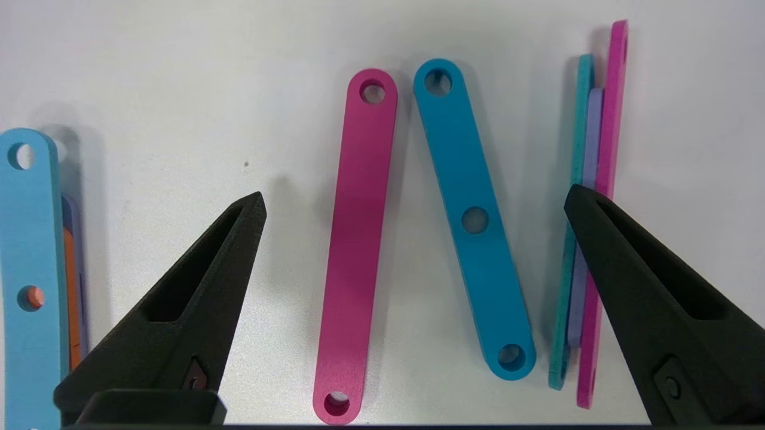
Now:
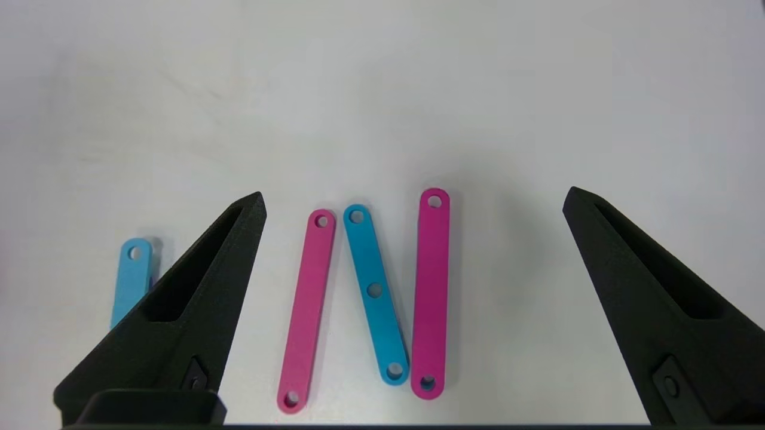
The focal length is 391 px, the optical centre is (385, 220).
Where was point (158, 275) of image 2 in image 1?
[80, 195]
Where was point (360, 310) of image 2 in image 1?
[446, 253]
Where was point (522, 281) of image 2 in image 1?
[734, 202]
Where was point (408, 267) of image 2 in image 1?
[530, 178]
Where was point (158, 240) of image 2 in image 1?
[68, 132]
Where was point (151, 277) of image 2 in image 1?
[65, 199]
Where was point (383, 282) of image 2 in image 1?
[490, 206]
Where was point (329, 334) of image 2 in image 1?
[393, 295]
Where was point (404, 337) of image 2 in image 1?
[524, 299]
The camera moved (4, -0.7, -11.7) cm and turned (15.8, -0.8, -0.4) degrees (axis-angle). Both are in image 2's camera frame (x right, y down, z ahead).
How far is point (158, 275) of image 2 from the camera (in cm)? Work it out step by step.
In image 1: (80, 195)
Lens distortion: small
Corrected for the turn = (80, 195) rotated by (-15.8, 0.8, 0.4) degrees = (83, 302)
Shift in x = 83 − 158 = -75 px
Pixels from centre = 83 − 385 = -302 px
Depth = (focal length × move right − pixels from centre × move ahead) ÷ shift = (391 × 4 − (-302) × (-11.7)) ÷ (-75) = (1564 − 3533.4) ÷ (-75) = -1969.4 ÷ (-75) = 26.3 cm
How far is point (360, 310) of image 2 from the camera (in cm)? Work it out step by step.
In image 1: (446, 253)
Lens distortion: small
Corrected for the turn = (446, 253) rotated by (-15.8, 0.8, 0.4) degrees = (455, 368)
Shift in x = 455 − 360 = 95 px
Pixels from centre = 455 − 385 = 70 px
Depth = (focal length × move right − pixels from centre × move ahead) ÷ shift = (391 × 4 − 70 × (-11.7)) ÷ 95 = (1564 − (-819)) ÷ 95 = 2383 ÷ 95 = 25.1 cm
